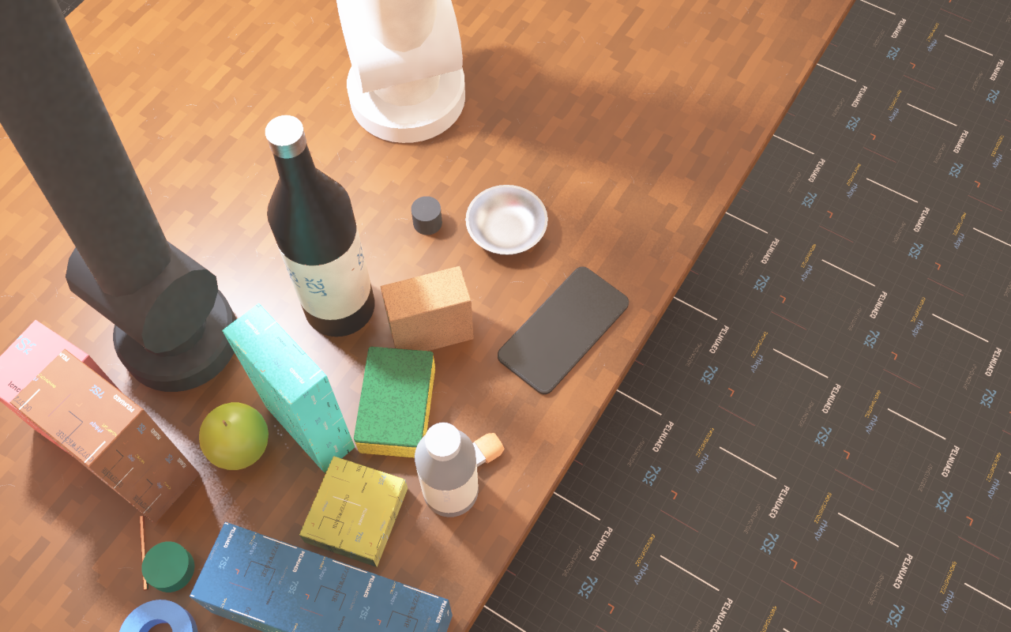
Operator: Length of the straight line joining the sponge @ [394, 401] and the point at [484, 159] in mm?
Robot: Around 331 mm, point to point.
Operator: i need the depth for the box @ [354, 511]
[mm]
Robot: Depth: 926 mm.
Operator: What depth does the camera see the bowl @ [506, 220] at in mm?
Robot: Its depth is about 1104 mm.
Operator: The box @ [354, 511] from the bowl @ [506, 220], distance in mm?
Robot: About 369 mm.
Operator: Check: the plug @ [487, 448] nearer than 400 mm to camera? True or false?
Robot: false
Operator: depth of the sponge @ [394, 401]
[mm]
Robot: 968 mm or so.
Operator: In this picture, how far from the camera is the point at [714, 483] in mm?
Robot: Close to 1614 mm.
